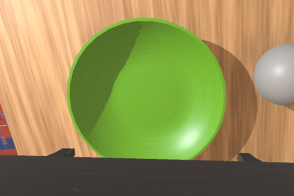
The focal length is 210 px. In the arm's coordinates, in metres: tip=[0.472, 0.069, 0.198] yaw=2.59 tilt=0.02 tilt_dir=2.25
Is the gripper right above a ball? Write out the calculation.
Ball: pixel (289, 74)
Where the gripper would land: (162, 100)
Offset right in the image ~ 0.121 m
Offset up in the image ~ 0.043 m
Image right, in the arm's axes = (cos(yaw), sin(yaw)) = (cos(2.59), sin(2.59)) = (-0.852, 0.524)
Image up, in the arm's axes = (-sin(yaw), cos(yaw)) = (-0.524, -0.852)
Move = offset right * image right + offset up * image up = 0.121 * (-0.852, 0.524) + 0.043 * (-0.524, -0.852) = (-0.126, 0.027) m
New position = tip + move = (0.472, 0.069) + (-0.126, 0.027) = (0.346, 0.096) m
Distance to move = sqrt((-0.126)**2 + 0.027**2) = 0.129 m
Lined up (within 0.02 m)? 0.129 >= 0.02, so no
